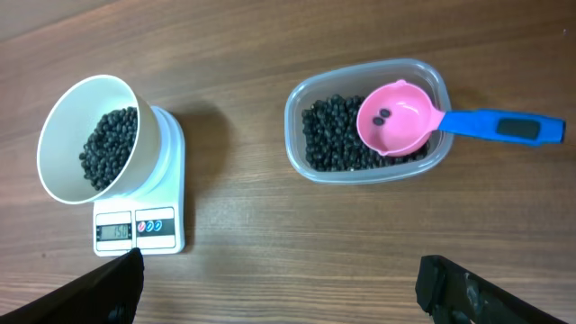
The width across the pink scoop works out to 0.07 m.
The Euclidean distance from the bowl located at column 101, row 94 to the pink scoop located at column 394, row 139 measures 0.39 m.
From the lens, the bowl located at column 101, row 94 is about 0.40 m away.
